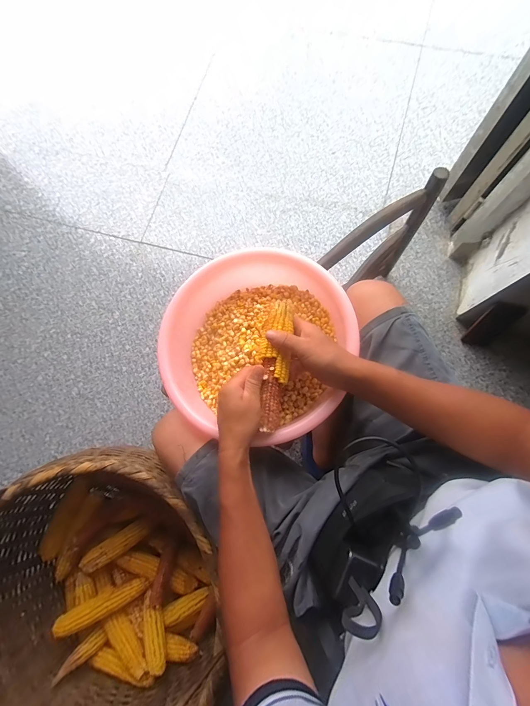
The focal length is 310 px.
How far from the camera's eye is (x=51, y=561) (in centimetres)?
74.0

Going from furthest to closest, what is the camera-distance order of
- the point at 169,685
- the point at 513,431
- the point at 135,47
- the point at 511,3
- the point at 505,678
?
the point at 135,47, the point at 511,3, the point at 169,685, the point at 513,431, the point at 505,678

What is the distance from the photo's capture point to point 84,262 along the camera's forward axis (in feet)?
3.513

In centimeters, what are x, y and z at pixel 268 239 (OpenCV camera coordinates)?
(1.3, -37.3, 103.4)

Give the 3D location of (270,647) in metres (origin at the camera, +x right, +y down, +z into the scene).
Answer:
(0.006, 0.310, 0.331)

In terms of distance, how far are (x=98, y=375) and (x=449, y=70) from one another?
1.590 metres

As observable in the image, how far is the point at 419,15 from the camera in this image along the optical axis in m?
1.161

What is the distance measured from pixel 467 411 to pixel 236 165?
1095mm

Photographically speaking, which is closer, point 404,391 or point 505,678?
point 505,678

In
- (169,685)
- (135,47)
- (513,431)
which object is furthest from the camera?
(135,47)

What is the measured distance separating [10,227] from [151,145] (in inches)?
22.78

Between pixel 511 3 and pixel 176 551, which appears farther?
pixel 511 3

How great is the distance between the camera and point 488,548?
0.901 feet

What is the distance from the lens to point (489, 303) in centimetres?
81.1

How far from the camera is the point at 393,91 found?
44.11 inches

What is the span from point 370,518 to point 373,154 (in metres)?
1.150

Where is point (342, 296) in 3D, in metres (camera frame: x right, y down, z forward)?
(0.123, -0.090, 0.499)

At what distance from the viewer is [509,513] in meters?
0.295

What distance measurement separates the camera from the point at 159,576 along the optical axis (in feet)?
2.311

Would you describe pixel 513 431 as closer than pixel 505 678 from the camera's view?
No

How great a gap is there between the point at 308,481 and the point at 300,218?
0.828 meters

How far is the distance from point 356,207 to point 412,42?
28.04 inches

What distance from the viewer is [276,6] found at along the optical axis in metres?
1.215
